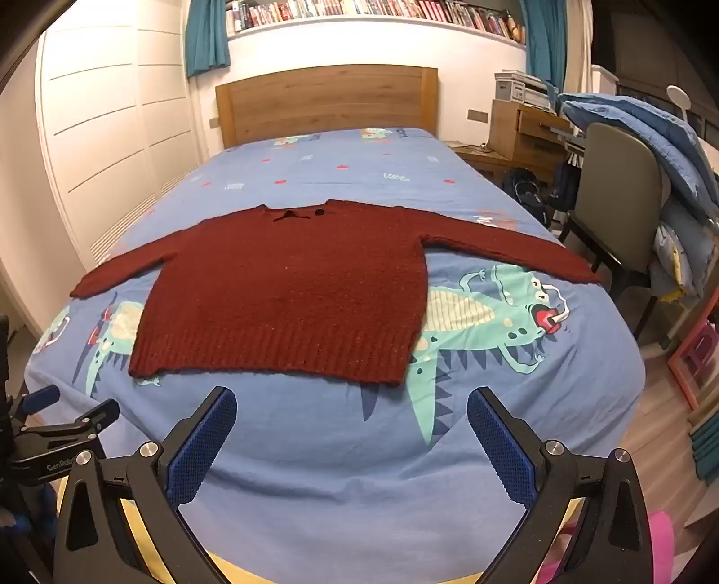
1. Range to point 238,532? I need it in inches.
7.4in
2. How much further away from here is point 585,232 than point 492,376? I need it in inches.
18.1in
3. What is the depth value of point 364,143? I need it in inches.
49.7in
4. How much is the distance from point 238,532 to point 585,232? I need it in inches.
49.4in
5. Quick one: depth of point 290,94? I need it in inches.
57.0in
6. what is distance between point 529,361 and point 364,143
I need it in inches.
52.6in
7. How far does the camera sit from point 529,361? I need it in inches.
12.0in
